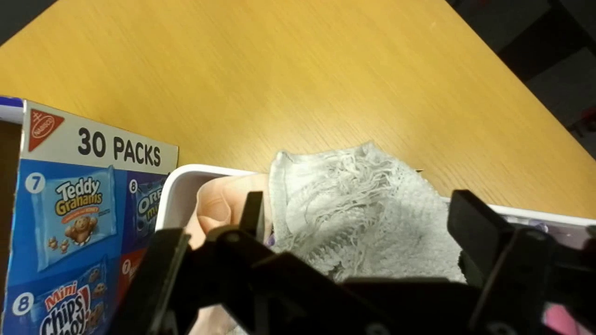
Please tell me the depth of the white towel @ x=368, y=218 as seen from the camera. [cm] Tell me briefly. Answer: Seen from the camera, the white towel @ x=368, y=218 lies at a depth of 26.1 centimeters.
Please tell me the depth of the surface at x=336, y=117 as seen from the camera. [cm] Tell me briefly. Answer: Seen from the camera, the surface at x=336, y=117 lies at a depth of 44.0 centimeters.
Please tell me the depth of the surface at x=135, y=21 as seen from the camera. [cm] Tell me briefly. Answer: Seen from the camera, the surface at x=135, y=21 lies at a depth of 47.7 centimeters.
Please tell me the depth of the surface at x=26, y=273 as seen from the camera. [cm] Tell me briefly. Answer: Seen from the camera, the surface at x=26, y=273 lies at a depth of 23.2 centimeters.
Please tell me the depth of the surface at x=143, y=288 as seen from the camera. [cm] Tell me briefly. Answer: Seen from the camera, the surface at x=143, y=288 lies at a depth of 8.6 centimeters.
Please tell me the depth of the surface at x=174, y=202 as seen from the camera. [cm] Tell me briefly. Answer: Seen from the camera, the surface at x=174, y=202 lies at a depth of 29.9 centimeters.
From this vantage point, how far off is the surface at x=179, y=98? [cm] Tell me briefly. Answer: In this image, the depth of the surface at x=179, y=98 is roughly 46.1 centimeters.
